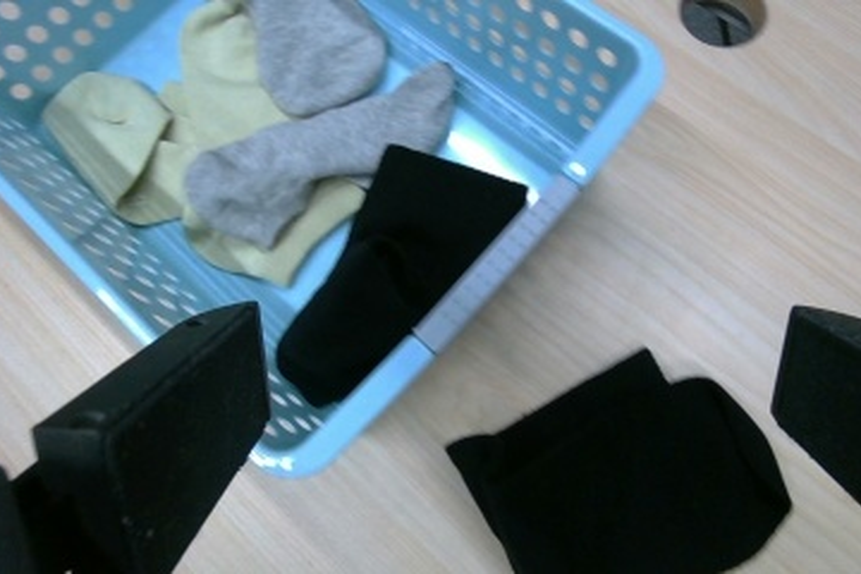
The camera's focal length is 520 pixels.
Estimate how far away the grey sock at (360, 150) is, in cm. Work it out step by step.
Physical size ≈ 13.8 cm
Edges: (199, 214), (450, 116)
Size in pixels = √((450 − 199)² + (214 − 116)²) = 269 px
Depth = focal length × physical size / size in pixels = 520 × 13.8 / 269 = 26.7 cm
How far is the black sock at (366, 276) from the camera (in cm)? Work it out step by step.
Physical size ≈ 13.1 cm
Edges: (281, 372), (464, 167)
Size in pixels = √((464 − 281)² + (372 − 167)²) = 275 px
Depth = focal length × physical size / size in pixels = 520 × 13.1 / 275 = 24.8 cm
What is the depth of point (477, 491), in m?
0.240
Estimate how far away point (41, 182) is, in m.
0.231
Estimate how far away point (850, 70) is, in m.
0.284
